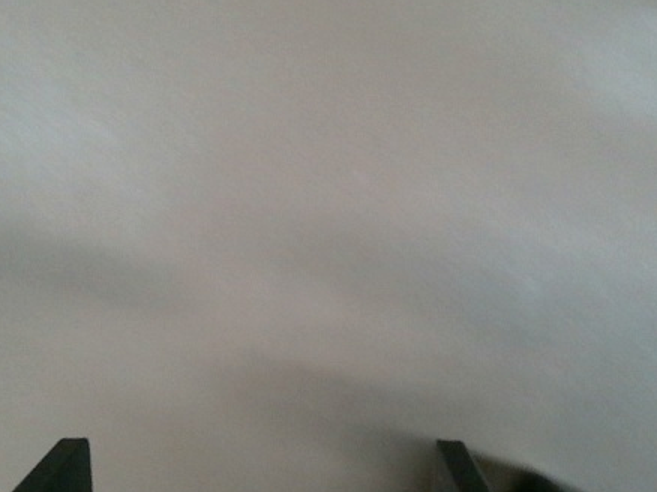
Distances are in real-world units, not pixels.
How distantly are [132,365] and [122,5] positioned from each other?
0.182 metres

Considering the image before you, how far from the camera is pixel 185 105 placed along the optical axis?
290 millimetres

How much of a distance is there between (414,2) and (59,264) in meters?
0.226

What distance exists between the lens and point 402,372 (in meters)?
0.317

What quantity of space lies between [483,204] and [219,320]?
153mm

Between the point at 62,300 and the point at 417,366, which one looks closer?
the point at 62,300

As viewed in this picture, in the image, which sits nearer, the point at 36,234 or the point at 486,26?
the point at 36,234

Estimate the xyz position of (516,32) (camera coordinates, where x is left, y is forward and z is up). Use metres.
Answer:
(-0.098, 0.310, 0.112)

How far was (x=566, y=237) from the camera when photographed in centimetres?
32.3

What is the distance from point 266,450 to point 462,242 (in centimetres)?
15.4

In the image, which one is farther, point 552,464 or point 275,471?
point 552,464

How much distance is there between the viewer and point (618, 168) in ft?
1.063

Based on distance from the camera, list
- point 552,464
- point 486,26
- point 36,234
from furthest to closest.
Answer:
point 552,464 → point 486,26 → point 36,234

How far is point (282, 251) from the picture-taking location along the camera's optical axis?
30.3cm

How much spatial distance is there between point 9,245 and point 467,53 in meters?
0.254

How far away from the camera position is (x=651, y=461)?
0.342m

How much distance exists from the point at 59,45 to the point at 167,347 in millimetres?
160

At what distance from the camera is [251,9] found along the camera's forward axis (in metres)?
0.291

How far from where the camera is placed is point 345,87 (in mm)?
300

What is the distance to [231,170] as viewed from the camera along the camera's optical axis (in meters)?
0.296

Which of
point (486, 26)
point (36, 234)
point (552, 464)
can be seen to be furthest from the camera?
point (552, 464)

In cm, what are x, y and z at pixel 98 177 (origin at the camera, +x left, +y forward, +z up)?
(11.6, 28.7, 3.4)

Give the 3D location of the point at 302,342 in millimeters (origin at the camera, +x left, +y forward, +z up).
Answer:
(14, 308, -51)
